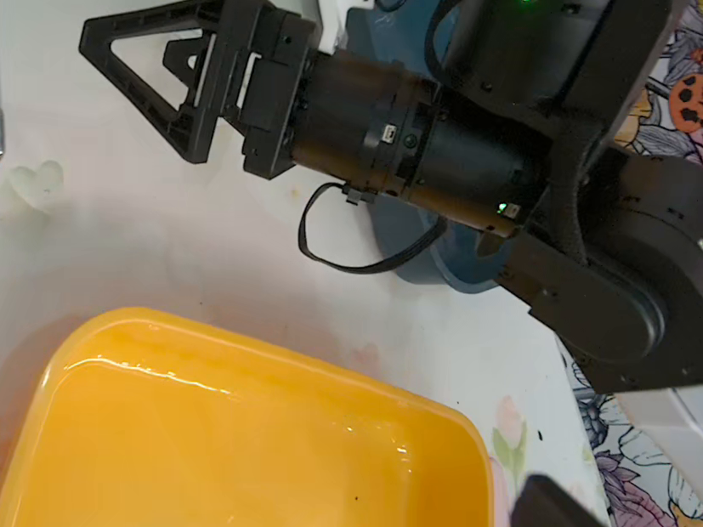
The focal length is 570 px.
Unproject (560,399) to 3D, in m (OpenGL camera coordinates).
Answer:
(0.220, -0.134, -0.708)

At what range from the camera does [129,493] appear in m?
0.353

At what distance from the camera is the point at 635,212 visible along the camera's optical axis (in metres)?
0.242

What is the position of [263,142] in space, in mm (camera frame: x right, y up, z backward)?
(-40, 50, -243)

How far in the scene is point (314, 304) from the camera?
479 millimetres

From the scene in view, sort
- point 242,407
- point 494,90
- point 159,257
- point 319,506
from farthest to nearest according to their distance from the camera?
point 319,506 → point 242,407 → point 159,257 → point 494,90

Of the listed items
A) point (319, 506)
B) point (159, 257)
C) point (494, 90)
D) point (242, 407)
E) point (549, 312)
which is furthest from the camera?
point (319, 506)

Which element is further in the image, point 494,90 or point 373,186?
point 373,186

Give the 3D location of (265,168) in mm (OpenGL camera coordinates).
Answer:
(-39, 40, -247)

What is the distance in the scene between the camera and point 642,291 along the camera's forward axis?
0.779 feet

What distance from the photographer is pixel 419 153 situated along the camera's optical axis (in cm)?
26.2

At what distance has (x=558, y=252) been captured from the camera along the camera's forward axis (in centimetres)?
24.3

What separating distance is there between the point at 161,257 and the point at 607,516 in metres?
0.599

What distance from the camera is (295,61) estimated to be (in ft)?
0.764

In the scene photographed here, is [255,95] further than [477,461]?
No

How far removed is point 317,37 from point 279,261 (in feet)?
0.776

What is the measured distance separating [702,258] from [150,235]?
30.1 centimetres

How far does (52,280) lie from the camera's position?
13.07 inches

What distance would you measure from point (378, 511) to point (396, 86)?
350mm

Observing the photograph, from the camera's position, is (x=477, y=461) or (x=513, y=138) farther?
(x=477, y=461)

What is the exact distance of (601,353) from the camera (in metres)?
0.256

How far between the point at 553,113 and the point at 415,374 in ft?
1.142

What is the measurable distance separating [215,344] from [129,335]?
0.050 metres
